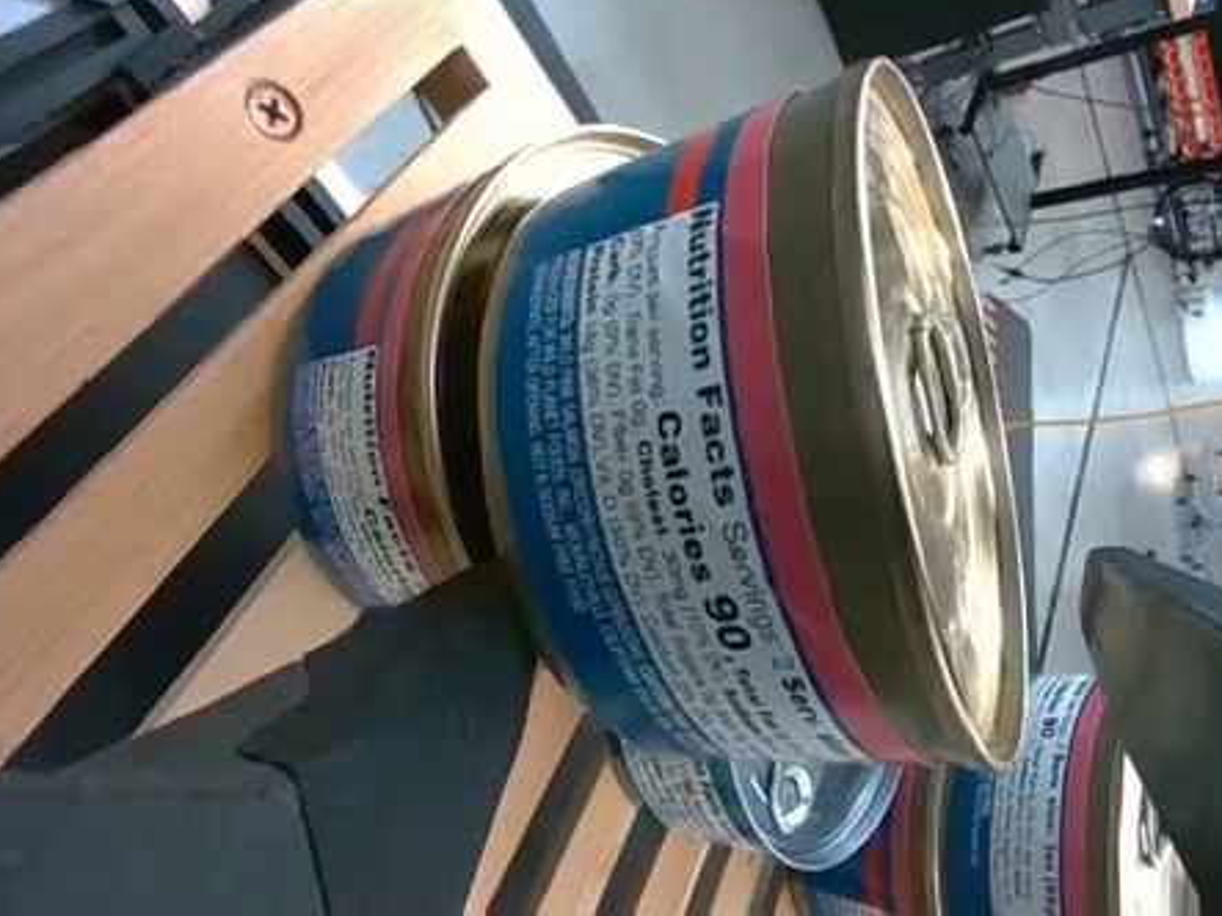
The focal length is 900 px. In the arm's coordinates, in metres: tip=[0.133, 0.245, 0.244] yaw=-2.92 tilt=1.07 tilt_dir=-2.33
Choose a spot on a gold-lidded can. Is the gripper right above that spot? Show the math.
Gold-lidded can: at (757, 434)
Going straight down, the gripper lands at: (417, 579)
Offset right in the image: about -0.028 m, after correcting for the viewing angle (in raw pixels, the point is right of the landing spot)
Offset up in the image: about 0.013 m
Image right, in the arm's axes = (cos(yaw), sin(yaw)) = (cos(-2.92), sin(-2.92)) = (-0.976, -0.220)
Image up, in the arm's axes = (-sin(yaw), cos(yaw)) = (0.220, -0.976)
Move = offset right * image right + offset up * image up = -0.028 * (-0.976, -0.220) + 0.013 * (0.220, -0.976) = (0.030, -0.007) m
Goal = tip + move = (0.133, 0.245) + (0.030, -0.007) = (0.163, 0.238) m
Distance to move = sqrt(0.030^2 + (-0.007)^2) = 0.031 m
Lined up (within 0.02 m)? 0.031 >= 0.02, so no
